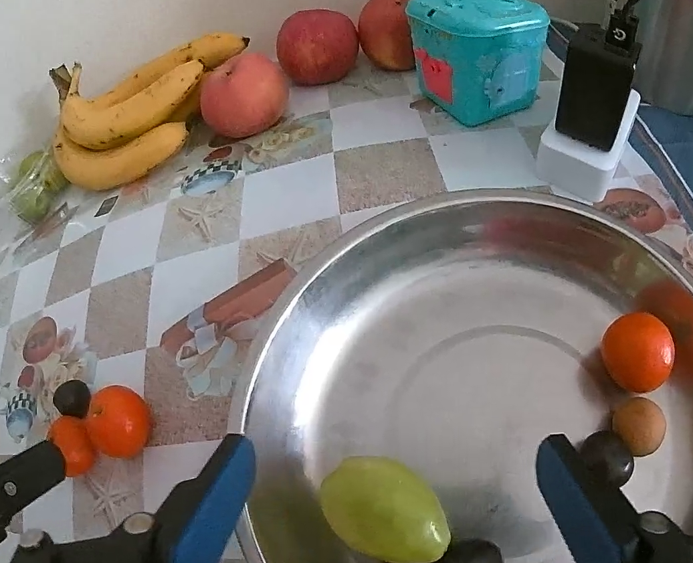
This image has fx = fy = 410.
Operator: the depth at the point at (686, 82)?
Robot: 23.5cm.
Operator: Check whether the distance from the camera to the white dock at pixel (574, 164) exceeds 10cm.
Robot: Yes.
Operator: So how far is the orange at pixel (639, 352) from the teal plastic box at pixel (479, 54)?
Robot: 19.6cm.
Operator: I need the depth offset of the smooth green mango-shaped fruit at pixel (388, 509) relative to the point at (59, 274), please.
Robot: -17.0cm.
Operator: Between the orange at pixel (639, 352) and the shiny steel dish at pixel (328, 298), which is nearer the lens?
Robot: The orange.
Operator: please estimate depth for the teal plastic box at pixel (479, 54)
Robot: 22.1cm.
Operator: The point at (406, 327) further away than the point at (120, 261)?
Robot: No.
